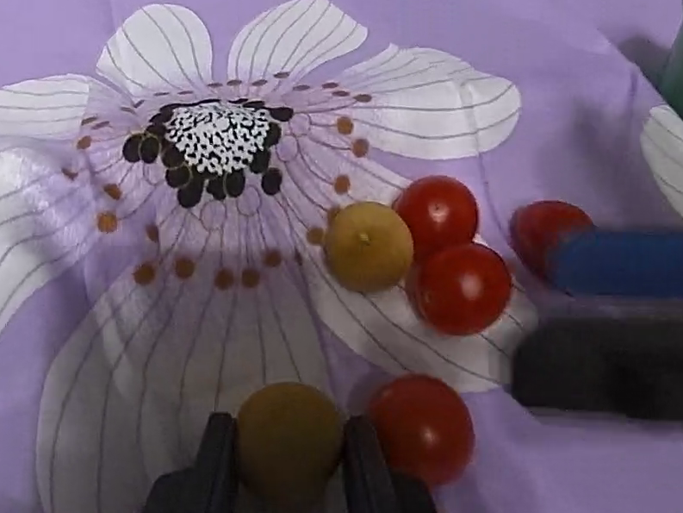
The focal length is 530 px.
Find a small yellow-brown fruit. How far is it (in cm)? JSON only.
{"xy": [288, 443], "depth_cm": 10.8}
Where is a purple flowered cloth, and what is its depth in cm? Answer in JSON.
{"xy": [19, 21], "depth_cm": 21.9}
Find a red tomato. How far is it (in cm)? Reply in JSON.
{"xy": [420, 428], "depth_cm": 11.8}
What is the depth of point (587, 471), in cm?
14.0
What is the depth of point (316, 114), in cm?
16.1
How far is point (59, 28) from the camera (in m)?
0.22
